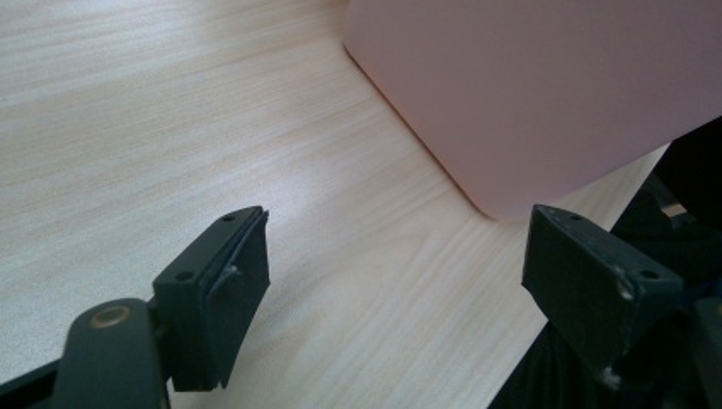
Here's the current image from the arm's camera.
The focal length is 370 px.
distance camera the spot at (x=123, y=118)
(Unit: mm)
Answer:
148 millimeters.
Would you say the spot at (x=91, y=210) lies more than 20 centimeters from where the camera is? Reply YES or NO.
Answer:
NO.
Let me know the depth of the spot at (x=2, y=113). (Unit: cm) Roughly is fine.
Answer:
13 centimeters.
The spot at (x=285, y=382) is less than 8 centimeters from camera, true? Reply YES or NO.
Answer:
NO.
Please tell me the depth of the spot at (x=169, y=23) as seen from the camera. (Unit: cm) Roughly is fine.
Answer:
17 centimeters.
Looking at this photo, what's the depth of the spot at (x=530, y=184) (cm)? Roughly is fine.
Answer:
16 centimeters.
